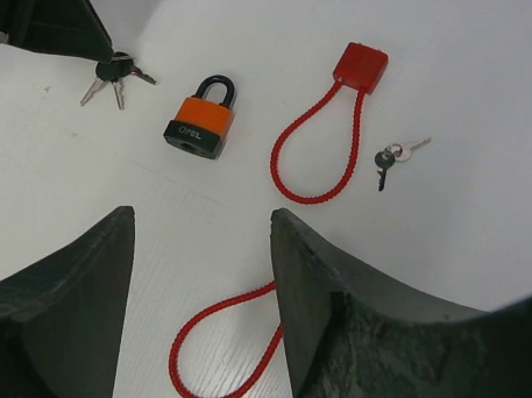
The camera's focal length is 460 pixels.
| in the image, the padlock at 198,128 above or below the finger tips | above |
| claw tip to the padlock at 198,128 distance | 21.9cm |
